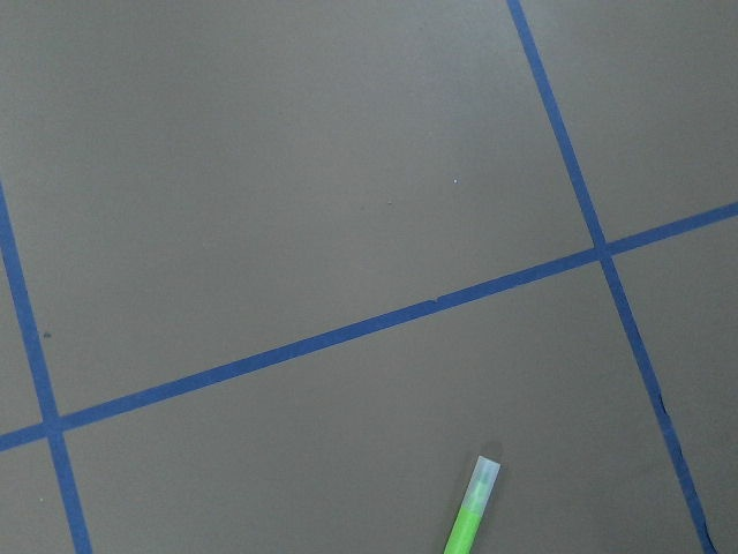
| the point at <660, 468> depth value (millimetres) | 385 |
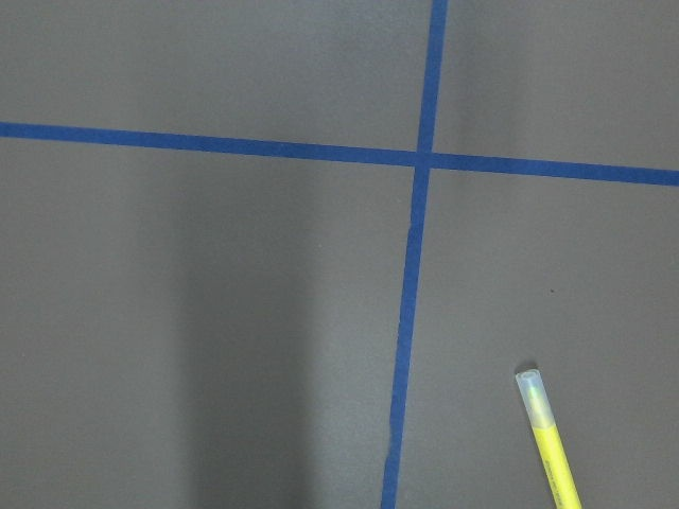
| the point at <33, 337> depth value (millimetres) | 344 |
